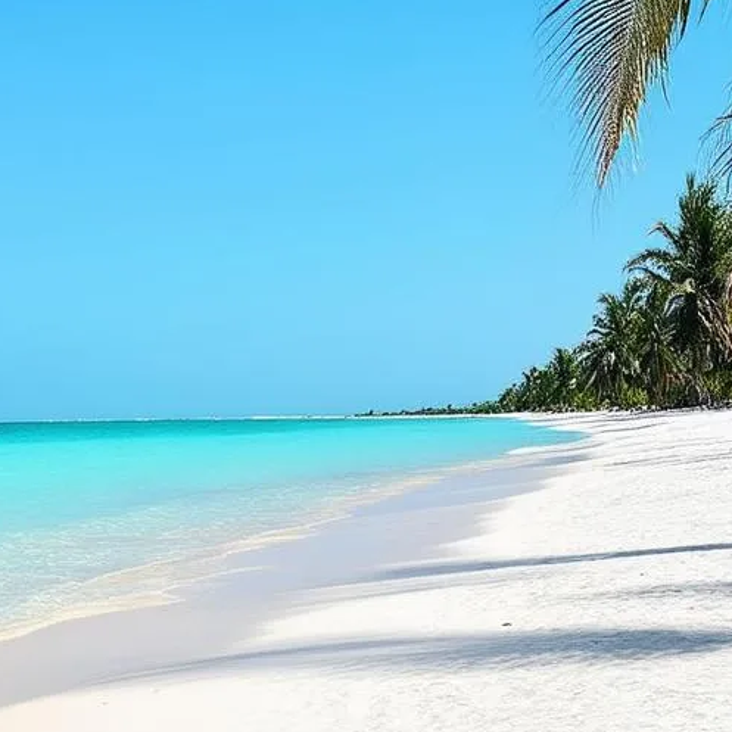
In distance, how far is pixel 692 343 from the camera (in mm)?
56643

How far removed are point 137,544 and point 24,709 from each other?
8876 mm

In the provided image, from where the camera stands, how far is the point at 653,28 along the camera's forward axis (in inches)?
277

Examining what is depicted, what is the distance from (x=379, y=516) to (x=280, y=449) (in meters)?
35.6

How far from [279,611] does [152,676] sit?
81.8 inches

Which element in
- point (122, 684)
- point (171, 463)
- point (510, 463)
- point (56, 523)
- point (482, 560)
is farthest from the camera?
point (171, 463)

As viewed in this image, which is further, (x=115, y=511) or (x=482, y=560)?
(x=115, y=511)

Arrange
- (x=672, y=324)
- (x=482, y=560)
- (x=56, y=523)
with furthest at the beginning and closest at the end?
(x=672, y=324) → (x=56, y=523) → (x=482, y=560)

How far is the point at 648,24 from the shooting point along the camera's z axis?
6.99m

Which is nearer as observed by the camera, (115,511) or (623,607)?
(623,607)

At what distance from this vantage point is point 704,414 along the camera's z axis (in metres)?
53.3

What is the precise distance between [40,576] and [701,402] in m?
54.8

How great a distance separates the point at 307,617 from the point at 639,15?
3959 millimetres

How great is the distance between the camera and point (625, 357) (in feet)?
244

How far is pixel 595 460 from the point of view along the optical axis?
2562cm

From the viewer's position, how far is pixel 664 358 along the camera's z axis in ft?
222

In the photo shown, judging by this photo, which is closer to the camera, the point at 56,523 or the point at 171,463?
the point at 56,523

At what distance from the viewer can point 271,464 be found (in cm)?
3581

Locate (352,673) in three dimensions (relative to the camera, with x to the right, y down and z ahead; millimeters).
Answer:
(-61, 1349, 5731)

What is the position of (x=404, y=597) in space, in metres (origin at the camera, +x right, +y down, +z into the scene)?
(0.24, 1.47, 8.29)

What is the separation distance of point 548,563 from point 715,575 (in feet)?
5.61

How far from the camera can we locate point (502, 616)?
7018mm

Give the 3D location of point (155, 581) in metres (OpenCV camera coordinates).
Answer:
(-1.75, 1.78, 10.74)
